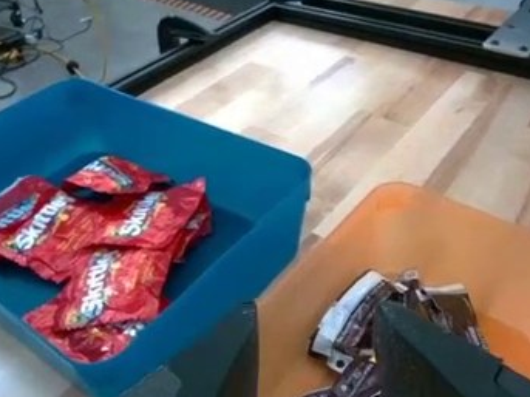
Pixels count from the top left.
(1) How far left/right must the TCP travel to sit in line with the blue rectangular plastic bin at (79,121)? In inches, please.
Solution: 7.2 left
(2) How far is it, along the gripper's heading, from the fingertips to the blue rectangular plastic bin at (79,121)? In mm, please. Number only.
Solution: 352
